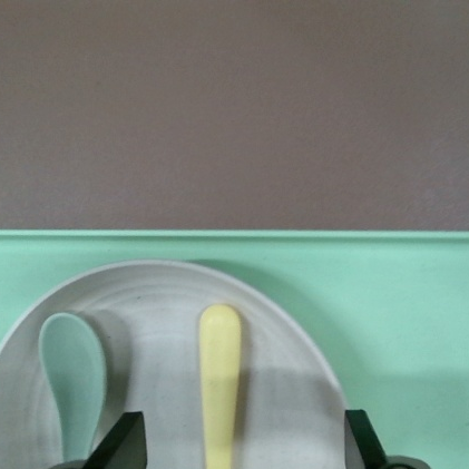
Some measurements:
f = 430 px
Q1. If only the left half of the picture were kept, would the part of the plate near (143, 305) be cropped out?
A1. no

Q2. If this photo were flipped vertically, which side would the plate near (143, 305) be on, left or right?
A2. left

